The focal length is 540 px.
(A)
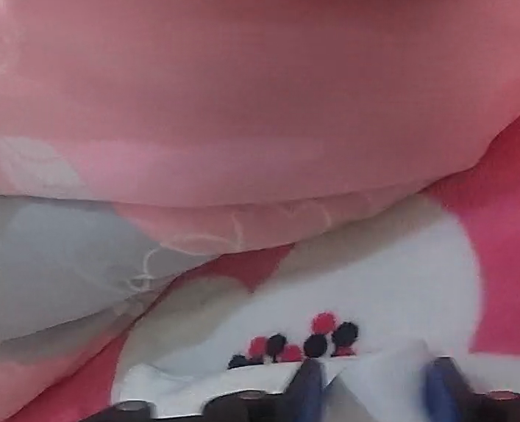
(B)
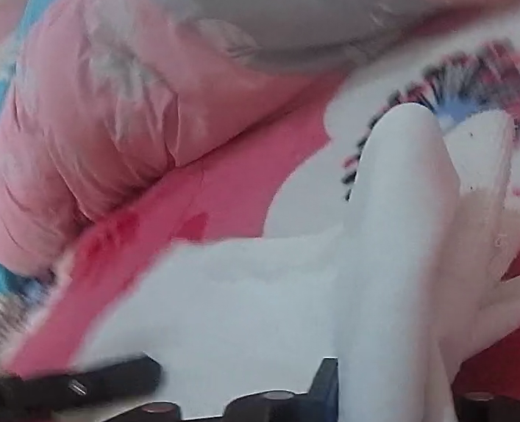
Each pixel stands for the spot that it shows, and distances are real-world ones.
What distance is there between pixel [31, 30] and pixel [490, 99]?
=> About 57 centimetres.
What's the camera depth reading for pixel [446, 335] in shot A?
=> About 16 centimetres.
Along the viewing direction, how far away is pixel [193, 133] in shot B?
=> About 47 centimetres.
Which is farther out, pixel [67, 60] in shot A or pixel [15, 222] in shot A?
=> Pixel [15, 222] in shot A.
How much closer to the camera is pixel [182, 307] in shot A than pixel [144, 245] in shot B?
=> 26 centimetres.
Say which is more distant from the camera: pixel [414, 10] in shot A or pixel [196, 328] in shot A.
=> Pixel [196, 328] in shot A.
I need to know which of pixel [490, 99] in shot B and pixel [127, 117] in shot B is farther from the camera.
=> Pixel [127, 117] in shot B.
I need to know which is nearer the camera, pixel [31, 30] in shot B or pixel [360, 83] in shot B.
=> Pixel [360, 83] in shot B.
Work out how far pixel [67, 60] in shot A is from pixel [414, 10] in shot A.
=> About 11 centimetres.
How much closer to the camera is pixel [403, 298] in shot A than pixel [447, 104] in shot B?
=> 11 centimetres.
